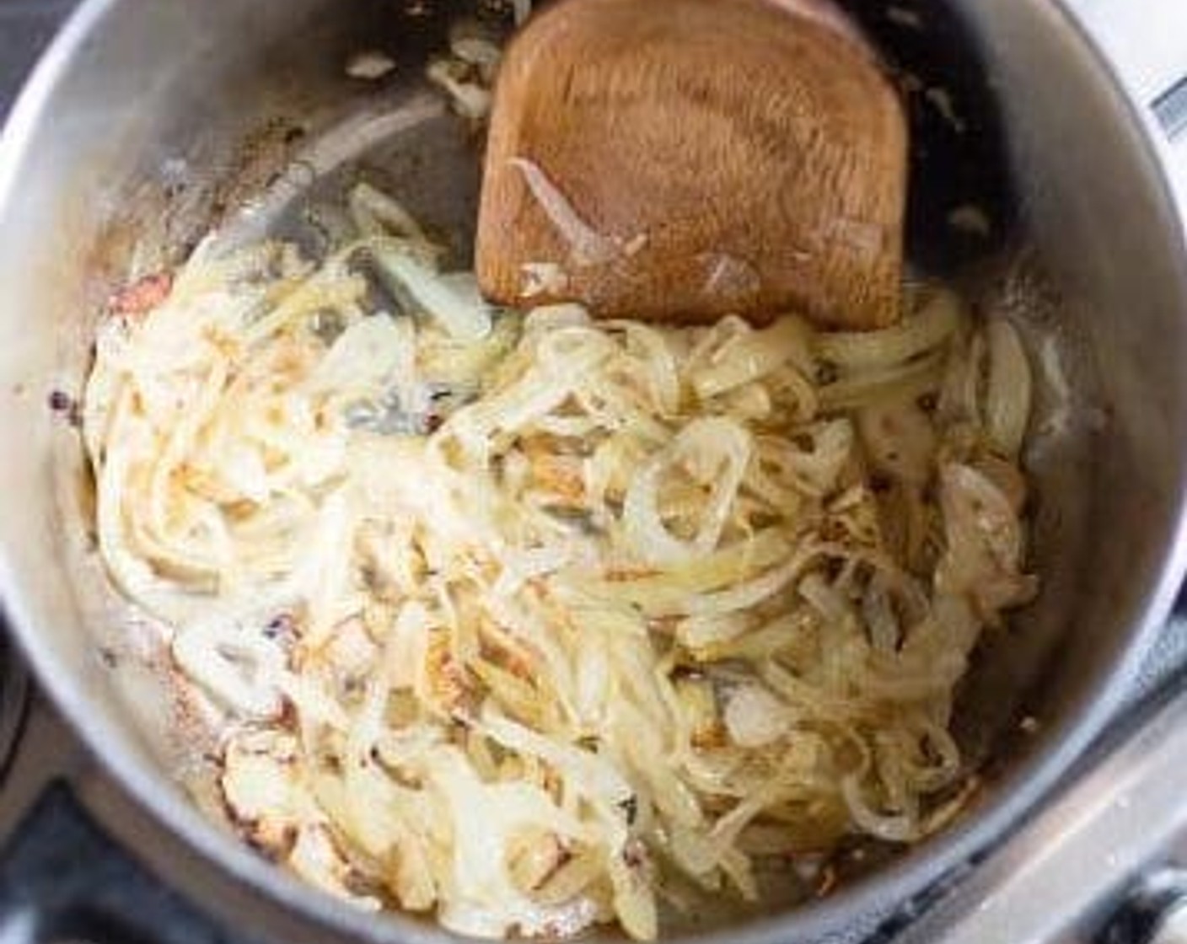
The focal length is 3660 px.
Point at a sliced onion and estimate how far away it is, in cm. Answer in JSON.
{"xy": [894, 337], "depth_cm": 62.9}
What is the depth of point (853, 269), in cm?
62.6
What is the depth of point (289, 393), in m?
0.630
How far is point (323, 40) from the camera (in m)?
0.642
